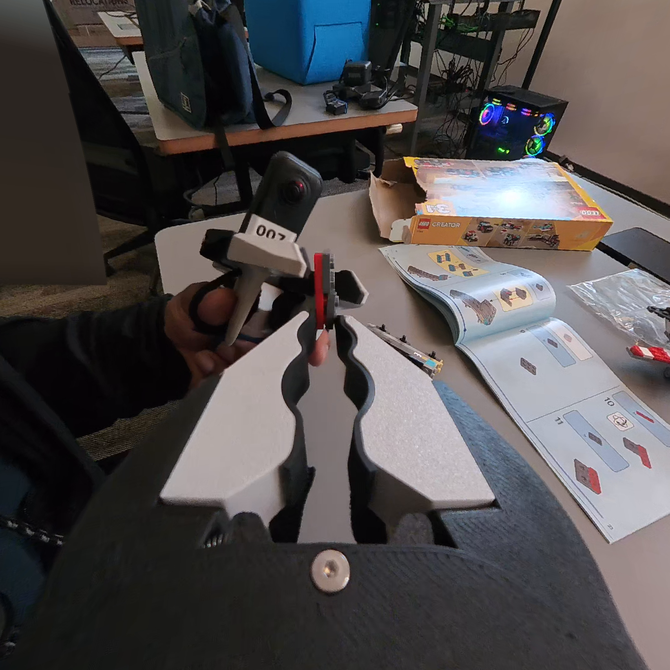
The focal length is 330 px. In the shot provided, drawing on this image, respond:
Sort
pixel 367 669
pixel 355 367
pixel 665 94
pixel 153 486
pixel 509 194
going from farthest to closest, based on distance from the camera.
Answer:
pixel 665 94, pixel 509 194, pixel 355 367, pixel 153 486, pixel 367 669

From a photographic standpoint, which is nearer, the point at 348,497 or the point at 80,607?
the point at 80,607

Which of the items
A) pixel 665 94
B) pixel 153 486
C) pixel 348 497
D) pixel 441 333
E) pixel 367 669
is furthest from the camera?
pixel 665 94

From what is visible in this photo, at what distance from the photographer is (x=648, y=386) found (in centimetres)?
32.3

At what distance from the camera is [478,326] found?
34.5 cm

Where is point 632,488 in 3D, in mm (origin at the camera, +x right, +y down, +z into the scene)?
(234, 122, 257)

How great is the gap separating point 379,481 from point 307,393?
24.4cm

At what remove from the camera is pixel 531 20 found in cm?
224.5

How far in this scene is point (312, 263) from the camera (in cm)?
44.5

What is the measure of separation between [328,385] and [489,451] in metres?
0.246

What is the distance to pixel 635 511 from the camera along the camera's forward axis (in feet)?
0.805

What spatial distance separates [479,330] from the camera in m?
0.350

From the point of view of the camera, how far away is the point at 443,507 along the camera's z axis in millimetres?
63

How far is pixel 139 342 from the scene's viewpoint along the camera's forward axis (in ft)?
0.817

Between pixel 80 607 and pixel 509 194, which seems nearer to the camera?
pixel 80 607

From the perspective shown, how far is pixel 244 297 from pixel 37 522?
8.23 inches

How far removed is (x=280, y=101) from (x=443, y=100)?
6.549 ft

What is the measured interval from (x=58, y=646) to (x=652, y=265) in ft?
2.112

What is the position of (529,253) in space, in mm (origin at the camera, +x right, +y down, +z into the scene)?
(275, -114, 473)

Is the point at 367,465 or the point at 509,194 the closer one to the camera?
the point at 367,465

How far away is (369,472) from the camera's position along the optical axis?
0.228ft

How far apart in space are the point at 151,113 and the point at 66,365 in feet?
3.329

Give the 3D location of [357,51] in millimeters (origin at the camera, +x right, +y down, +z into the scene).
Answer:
(79, -992, 1195)
